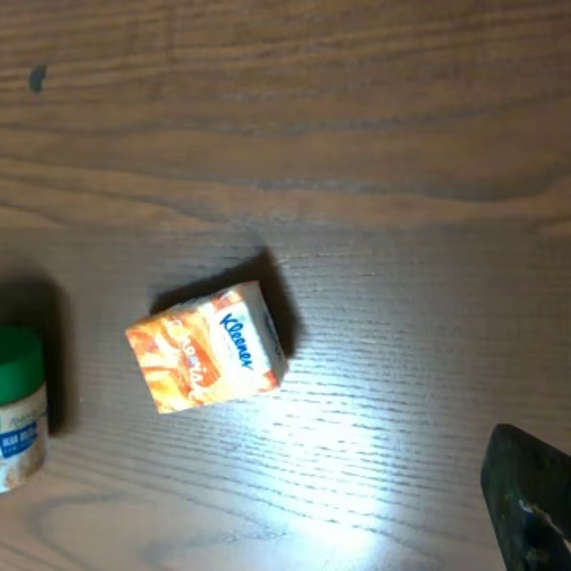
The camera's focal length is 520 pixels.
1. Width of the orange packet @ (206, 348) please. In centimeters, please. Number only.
5.1
